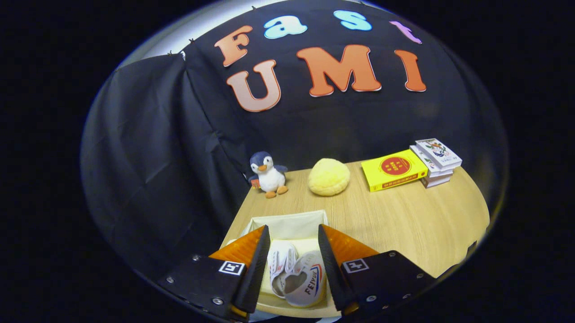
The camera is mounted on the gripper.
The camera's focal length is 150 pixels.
Need to know the nearer one: point x=203, y=146 or point x=334, y=111. Reply in plain English. The closer one is point x=334, y=111.
Compute the depth of point x=191, y=225 in camera coordinates. Reply in plain English. It's 67.8 cm away.
Which one is closer to the lens, point x=249, y=172 or point x=376, y=160, in this image? Reply in plain English. Point x=376, y=160 is in front.
Under 30 cm from the camera, point x=267, y=100? Reply YES or NO. NO
Please tell me the depth of point x=372, y=141 as seen from the camera. Reply in plain English. Point x=372, y=141 sits about 68.3 cm away.
Point x=191, y=225 to point x=267, y=100, how far? Reply in plain English. I get 94.2 cm.
In the actual world, point x=334, y=111 is how far from point x=372, y=141? Reply in plain English. Just about 27.2 cm.
